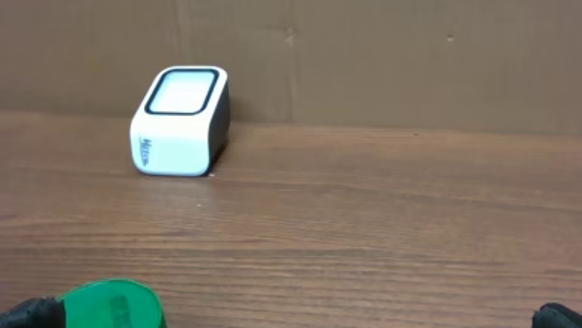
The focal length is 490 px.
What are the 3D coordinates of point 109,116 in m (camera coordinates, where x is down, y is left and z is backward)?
(-0.069, 0.264, -0.709)

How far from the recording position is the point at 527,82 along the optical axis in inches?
21.72

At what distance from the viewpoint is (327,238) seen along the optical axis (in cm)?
42.1

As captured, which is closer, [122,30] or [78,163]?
[78,163]

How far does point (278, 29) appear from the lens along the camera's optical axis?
600 millimetres

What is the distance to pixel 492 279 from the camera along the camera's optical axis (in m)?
0.366

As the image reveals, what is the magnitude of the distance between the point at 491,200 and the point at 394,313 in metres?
0.180

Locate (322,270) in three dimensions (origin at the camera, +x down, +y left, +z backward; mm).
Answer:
(83, -25, -386)

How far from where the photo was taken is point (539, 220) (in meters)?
0.426

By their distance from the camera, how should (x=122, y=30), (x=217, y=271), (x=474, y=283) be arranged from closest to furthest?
(x=474, y=283) → (x=217, y=271) → (x=122, y=30)

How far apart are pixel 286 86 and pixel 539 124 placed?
12.23 inches

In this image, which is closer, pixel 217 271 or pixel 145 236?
pixel 217 271

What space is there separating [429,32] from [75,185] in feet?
1.409

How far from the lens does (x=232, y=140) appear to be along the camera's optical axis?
0.610m

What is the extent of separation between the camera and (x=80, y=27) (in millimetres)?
675

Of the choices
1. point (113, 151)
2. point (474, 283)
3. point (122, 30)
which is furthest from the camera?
point (122, 30)

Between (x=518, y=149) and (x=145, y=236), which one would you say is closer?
(x=145, y=236)

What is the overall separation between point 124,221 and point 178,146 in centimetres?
9.9

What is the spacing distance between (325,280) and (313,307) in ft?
0.098

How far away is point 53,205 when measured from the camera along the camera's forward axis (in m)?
0.496

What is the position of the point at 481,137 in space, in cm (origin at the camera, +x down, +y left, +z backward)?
(-3.2, -22.9, -57.9)

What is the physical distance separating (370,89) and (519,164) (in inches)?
7.64

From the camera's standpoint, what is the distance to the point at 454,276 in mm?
370
